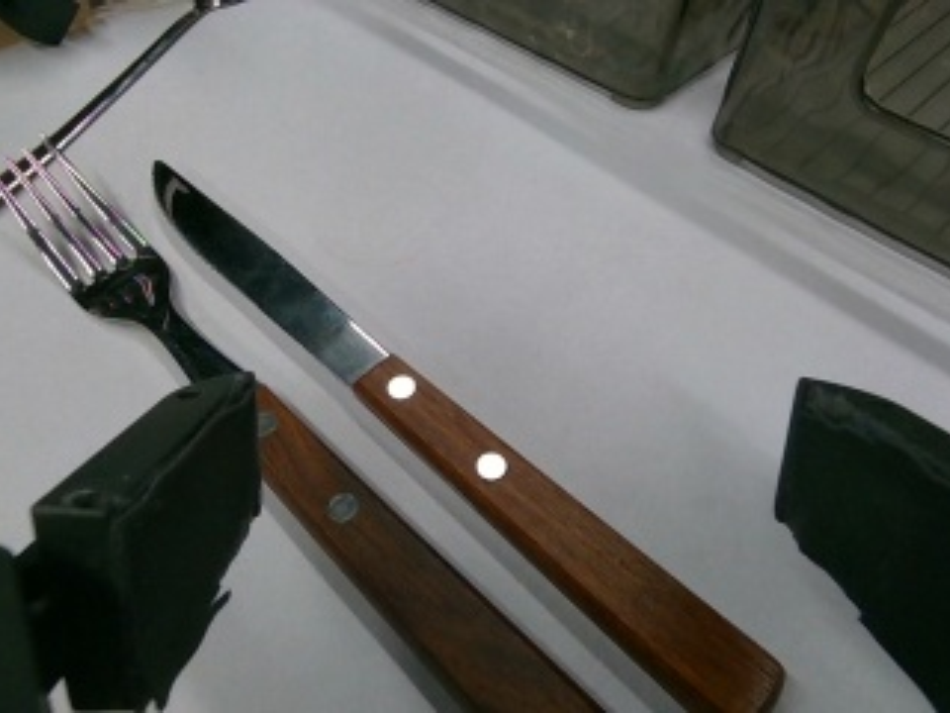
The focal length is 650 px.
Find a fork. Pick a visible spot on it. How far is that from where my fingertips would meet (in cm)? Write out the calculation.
Where the fingertips would meet: pixel (505, 394), depth ≈ 11.2 cm
Fork: pixel (111, 274), depth ≈ 17.1 cm
Ahead = object depth - fingertip depth = 17.1 - 11.2 = 5.9 cm
Right of the fingertips ≈ -10.0 cm
Down from the fingertips ≈ -2.8 cm
Straight-line distance = √(ahead² + right² + down²) = √(5.9² + (-10.0)² + (-2.8)²) = 11.9 cm
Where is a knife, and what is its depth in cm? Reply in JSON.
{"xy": [713, 669], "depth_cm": 10.5}
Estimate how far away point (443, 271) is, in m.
0.171
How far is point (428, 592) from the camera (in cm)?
11.3
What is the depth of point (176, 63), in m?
0.237
